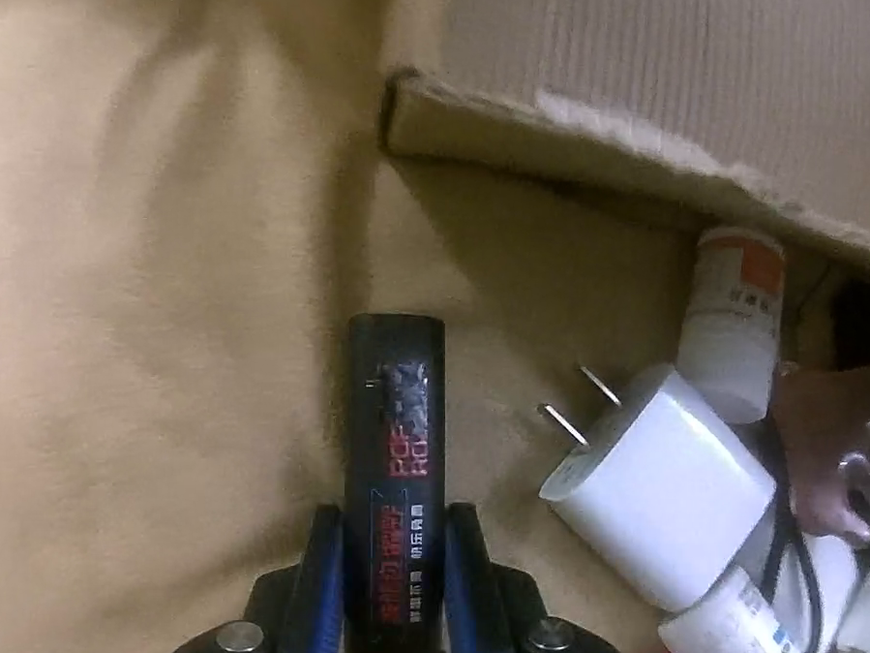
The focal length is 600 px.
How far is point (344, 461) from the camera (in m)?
0.105
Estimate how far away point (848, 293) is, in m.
0.130
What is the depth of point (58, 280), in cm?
11.4
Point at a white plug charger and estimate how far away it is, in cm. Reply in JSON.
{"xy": [659, 485], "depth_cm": 10.1}
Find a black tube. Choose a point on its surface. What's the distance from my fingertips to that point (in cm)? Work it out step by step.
Where the fingertips would meet: at (390, 519), depth ≈ 13.1 cm
Black tube: at (396, 420), depth ≈ 10.4 cm
Ahead = object depth − fingertip depth = 10.4 − 13.1 = -2.7 cm
Right of the fingertips ≈ 0.1 cm
Down from the fingertips ≈ -2.5 cm
Straight-line distance = √(ahead² + right² + down²) = √((-2.7)² + 0.1² + (-2.5)²) = 3.7 cm
